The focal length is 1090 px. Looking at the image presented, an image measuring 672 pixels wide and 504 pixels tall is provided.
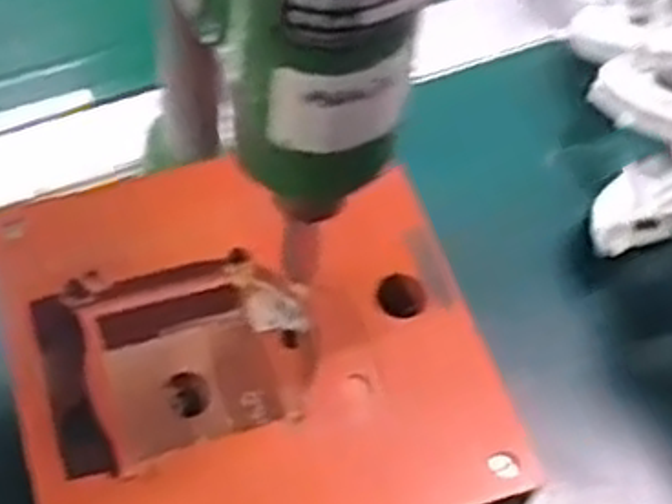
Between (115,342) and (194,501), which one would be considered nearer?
(194,501)

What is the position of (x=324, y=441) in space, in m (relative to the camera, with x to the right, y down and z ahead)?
(-0.004, 0.060, 0.345)

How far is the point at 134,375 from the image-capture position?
0.376m

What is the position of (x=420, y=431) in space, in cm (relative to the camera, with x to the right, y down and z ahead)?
(2.7, 5.7, 34.6)

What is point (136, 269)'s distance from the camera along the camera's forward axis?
37.3cm

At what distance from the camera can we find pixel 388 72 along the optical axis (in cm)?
24.1

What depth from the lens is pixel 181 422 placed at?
37.7cm

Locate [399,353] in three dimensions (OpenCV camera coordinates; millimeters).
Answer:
(20, 33, 359)

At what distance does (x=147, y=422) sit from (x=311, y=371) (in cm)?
6.3

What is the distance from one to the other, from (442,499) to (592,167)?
0.213 m

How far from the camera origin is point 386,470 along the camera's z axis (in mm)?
340

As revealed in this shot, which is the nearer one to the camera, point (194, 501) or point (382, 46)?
point (382, 46)

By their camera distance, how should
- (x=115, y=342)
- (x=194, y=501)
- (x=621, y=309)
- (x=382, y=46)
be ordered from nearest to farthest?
(x=382, y=46) → (x=194, y=501) → (x=115, y=342) → (x=621, y=309)

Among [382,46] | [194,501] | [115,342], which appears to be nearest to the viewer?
[382,46]

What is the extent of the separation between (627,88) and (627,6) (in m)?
0.067

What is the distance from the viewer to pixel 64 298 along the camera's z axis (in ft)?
1.192

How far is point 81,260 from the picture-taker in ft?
1.214

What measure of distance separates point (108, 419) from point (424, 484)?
111 millimetres

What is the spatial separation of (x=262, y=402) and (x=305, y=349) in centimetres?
2.5

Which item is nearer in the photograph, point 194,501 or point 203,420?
point 194,501

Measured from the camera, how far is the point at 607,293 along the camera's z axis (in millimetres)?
460

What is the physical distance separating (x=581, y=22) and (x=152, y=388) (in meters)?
0.275

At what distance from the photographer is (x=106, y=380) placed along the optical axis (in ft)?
1.218
